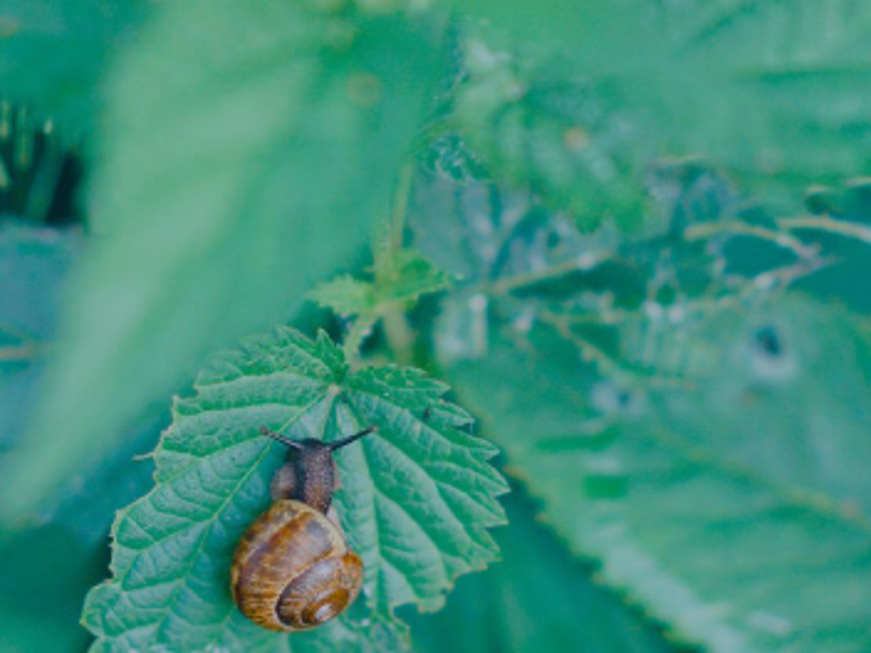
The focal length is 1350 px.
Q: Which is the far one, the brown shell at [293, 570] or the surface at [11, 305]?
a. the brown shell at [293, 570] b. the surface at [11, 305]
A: b
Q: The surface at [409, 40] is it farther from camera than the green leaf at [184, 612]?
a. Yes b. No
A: b
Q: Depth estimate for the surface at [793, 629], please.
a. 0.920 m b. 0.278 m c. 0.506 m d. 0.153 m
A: b
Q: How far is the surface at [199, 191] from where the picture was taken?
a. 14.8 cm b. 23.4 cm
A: a
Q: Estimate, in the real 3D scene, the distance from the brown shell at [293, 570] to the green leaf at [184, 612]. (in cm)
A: 2.2 cm
